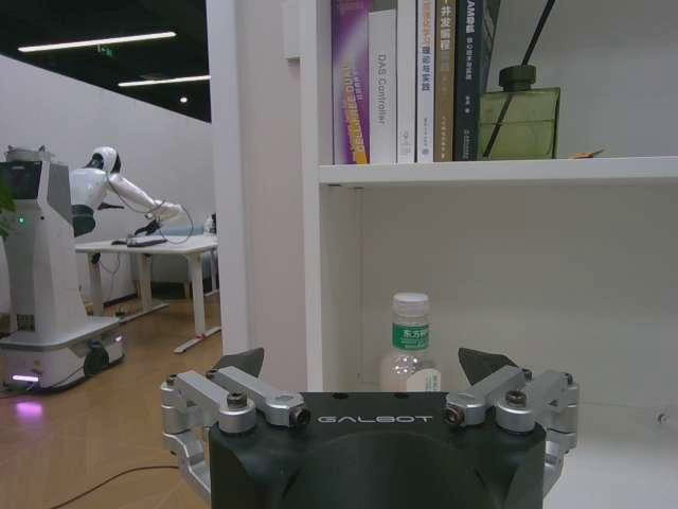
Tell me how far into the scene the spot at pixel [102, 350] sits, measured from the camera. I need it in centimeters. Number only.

256.5

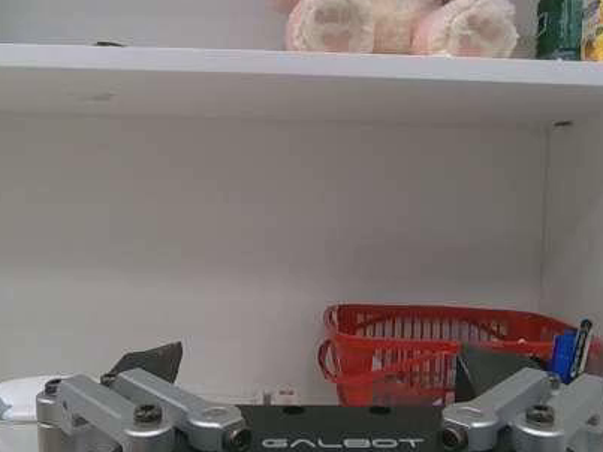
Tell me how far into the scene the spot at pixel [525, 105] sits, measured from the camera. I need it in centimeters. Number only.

53.4

